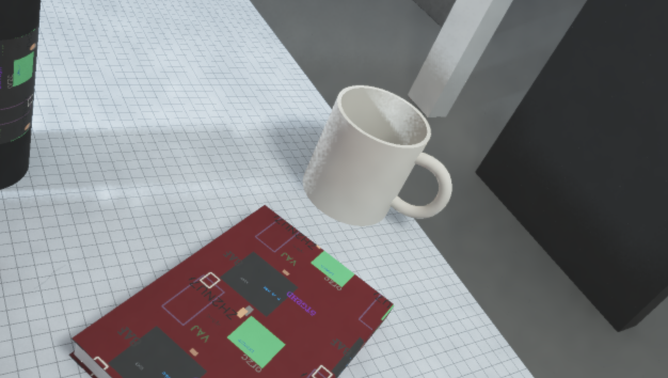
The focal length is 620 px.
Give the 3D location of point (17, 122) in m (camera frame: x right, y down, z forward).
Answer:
(-0.196, -0.041, 0.376)

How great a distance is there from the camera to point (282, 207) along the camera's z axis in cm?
48.7

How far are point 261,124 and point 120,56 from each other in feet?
0.480

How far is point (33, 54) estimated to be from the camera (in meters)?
0.359

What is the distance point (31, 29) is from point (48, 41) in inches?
8.48

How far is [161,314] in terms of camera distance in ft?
1.171

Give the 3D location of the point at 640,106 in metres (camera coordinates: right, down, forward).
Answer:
(0.713, -0.193, 1.482)

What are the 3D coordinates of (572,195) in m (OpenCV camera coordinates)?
(0.618, 0.017, 1.651)

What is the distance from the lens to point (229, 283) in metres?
0.391

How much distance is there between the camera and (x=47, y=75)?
503 millimetres

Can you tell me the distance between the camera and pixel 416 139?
50.1 centimetres

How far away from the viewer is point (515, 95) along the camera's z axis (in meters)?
2.450

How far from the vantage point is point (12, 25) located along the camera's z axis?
1.076 feet

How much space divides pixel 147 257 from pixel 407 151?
197 mm

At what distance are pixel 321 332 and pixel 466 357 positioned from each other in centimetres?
11.6

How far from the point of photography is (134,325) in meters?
0.346
